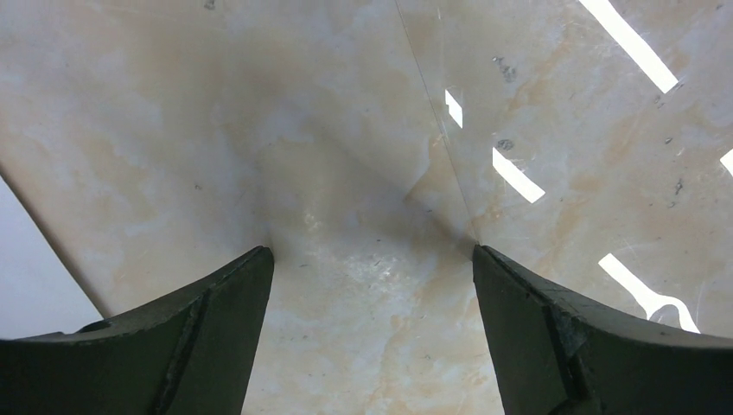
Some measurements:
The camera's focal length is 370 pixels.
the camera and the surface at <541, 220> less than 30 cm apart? Yes.
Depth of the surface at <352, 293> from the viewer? 16.1 cm.
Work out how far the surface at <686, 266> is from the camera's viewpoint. 15.2 cm.
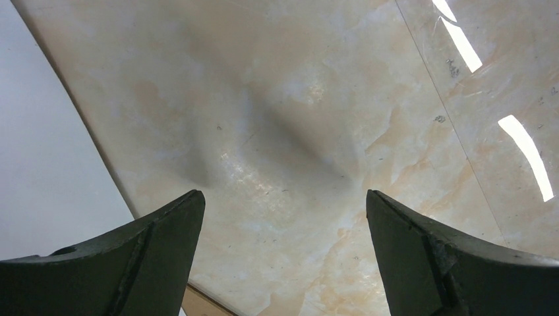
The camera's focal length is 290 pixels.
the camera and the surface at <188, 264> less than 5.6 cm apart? No.
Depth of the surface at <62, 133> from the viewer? 14.1 cm.
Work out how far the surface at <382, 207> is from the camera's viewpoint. 12.4 cm.
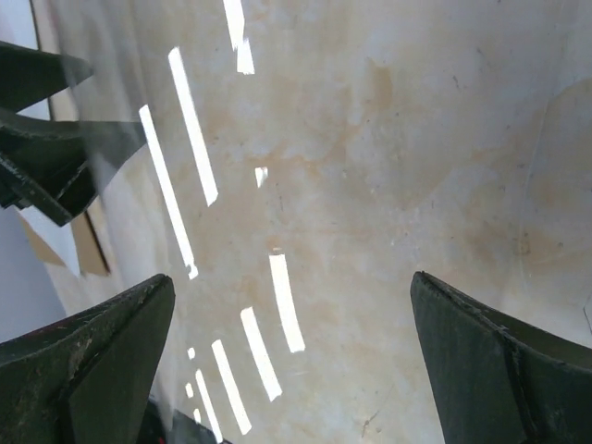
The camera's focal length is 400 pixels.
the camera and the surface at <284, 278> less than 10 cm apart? No.
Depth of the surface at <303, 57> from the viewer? 17.8 cm.
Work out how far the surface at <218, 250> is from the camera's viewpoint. 28.2 cm.
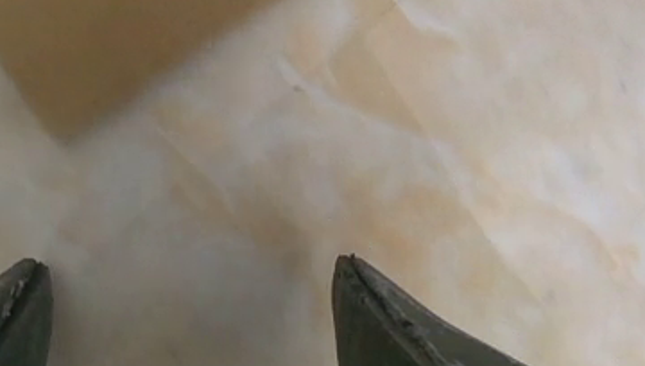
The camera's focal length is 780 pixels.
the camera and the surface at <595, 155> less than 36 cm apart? Yes.
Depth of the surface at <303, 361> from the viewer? 16.8 cm.
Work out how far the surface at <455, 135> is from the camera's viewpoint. 18.6 cm.
